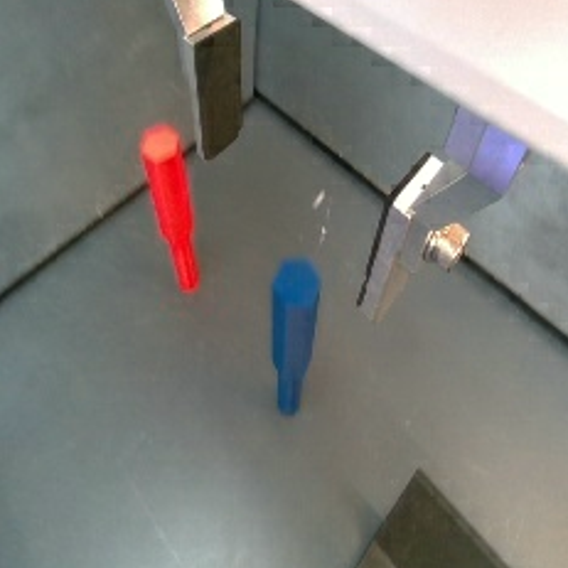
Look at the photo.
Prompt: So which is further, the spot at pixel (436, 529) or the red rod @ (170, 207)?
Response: The red rod @ (170, 207)

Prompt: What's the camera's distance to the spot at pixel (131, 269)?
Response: 30.0 cm

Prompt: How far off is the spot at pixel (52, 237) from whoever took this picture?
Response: 29.6 cm

